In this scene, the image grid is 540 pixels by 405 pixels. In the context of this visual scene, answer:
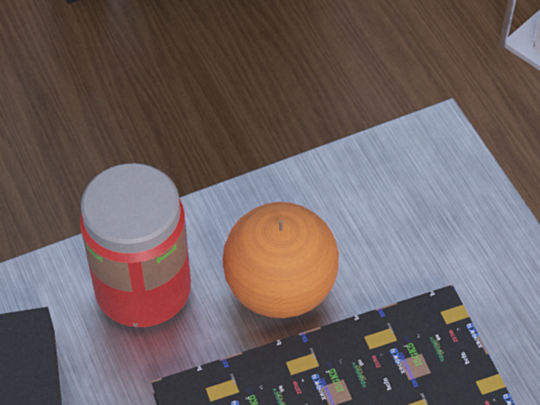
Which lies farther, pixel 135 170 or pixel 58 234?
pixel 58 234

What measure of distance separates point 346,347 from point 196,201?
17.0cm

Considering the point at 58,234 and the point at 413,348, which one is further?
the point at 58,234

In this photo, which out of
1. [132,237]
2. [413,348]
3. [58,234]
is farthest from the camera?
[58,234]

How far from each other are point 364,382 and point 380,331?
0.040 meters

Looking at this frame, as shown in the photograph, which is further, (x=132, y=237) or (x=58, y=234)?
(x=58, y=234)

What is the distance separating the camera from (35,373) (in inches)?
33.49

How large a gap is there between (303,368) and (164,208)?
14.4 centimetres

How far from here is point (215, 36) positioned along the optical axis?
2252 mm

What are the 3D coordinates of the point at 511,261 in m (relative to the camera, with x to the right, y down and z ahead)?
(0.173, 0.043, 0.938)

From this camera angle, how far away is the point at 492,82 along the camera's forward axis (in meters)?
2.194

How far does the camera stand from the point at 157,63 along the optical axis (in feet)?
7.275

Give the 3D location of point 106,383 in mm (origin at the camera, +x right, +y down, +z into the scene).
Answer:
(-110, 122, 883)

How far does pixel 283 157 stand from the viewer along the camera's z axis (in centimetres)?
210.5

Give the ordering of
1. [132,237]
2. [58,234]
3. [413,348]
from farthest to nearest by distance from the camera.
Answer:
[58,234] > [413,348] > [132,237]

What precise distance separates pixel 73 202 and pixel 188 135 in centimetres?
22.0

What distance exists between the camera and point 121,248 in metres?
0.825

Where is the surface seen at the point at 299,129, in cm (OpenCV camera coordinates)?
(4.7, -11.9, 213.7)

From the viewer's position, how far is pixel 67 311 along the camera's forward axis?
0.914 meters

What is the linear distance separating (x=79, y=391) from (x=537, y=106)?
1435mm

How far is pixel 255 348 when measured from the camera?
0.878 m

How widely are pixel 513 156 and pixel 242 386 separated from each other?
132.4cm

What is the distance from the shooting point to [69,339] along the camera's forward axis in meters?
0.902
